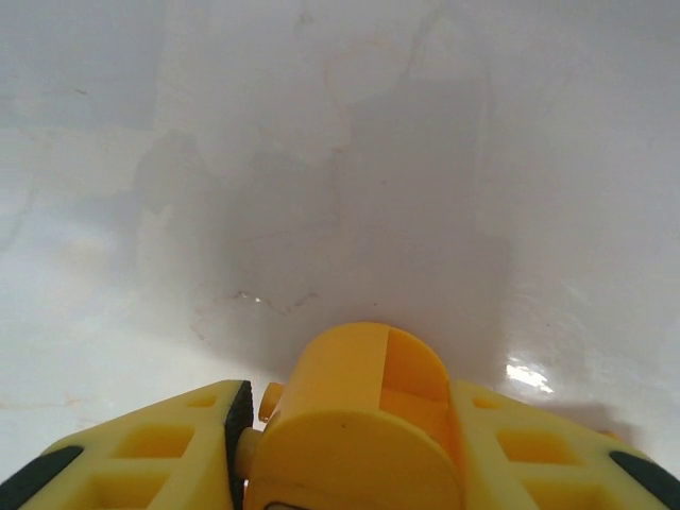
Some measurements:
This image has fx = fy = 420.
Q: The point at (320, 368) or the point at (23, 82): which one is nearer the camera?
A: The point at (320, 368).
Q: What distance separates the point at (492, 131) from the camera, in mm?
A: 88 mm.
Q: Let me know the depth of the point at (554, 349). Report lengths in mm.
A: 98 mm.
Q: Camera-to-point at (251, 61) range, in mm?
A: 91 mm.
